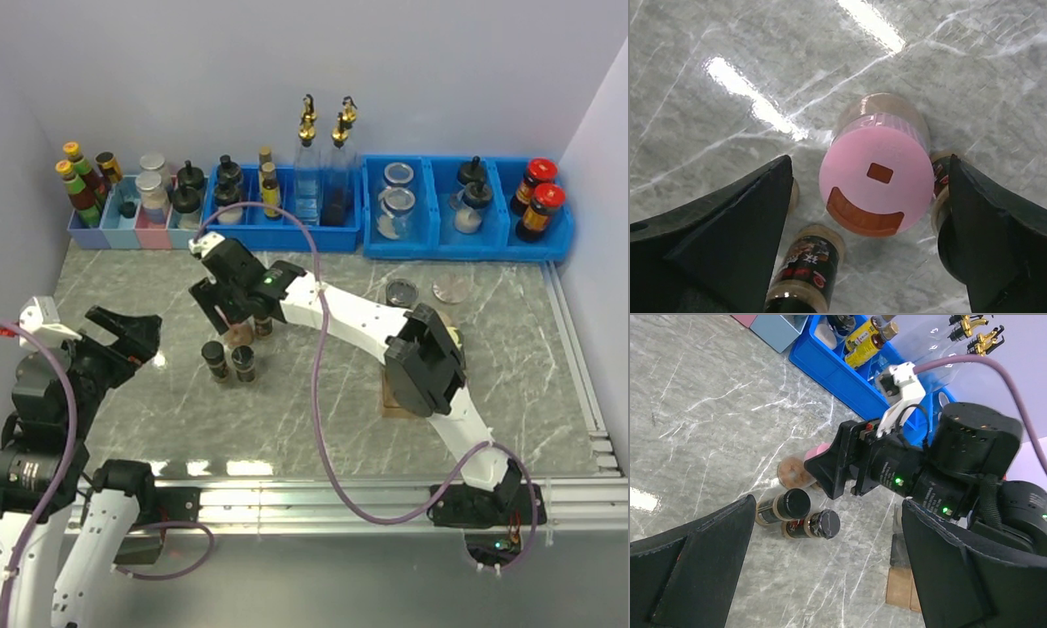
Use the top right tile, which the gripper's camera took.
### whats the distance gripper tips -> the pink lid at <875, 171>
It's 0.5 inches.

